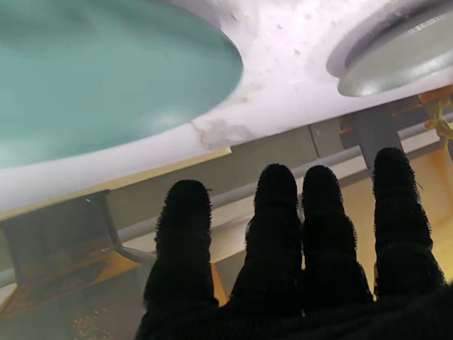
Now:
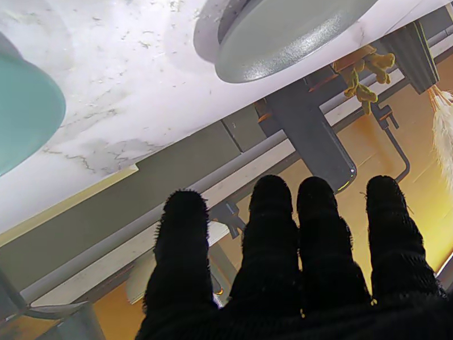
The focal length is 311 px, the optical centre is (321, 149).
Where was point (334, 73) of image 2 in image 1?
[419, 103]
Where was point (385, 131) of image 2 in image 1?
out of view
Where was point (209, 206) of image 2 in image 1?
hidden
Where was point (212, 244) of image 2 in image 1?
hidden
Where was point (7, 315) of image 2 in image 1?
[103, 246]
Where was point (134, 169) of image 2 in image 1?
[228, 151]
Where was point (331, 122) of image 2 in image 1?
[406, 149]
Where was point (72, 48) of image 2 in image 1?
[252, 45]
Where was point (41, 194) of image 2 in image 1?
[162, 154]
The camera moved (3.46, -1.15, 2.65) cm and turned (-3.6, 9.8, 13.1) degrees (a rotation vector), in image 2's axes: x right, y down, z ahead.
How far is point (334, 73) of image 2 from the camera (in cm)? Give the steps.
Match in image 1: (419, 103)
Lens distortion: small
Corrected for the turn = (419, 103) rotated by (3.6, -9.8, -13.1) degrees = (350, 70)
Shift in x = 350 - 334 = 16 px
Pixels from centre = 350 - 321 = 29 px
Depth = (focal length × move right - pixels from centre × move ahead) / shift = (311 × 3.46 - 29 × 2.65) / 16 = (1076.06 - 76.85) / 16 = 999.21 / 16 = 62.5 cm
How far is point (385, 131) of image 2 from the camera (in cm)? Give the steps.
Match in image 1: out of view, so can't triangulate
Depth ≈ 67.7 cm
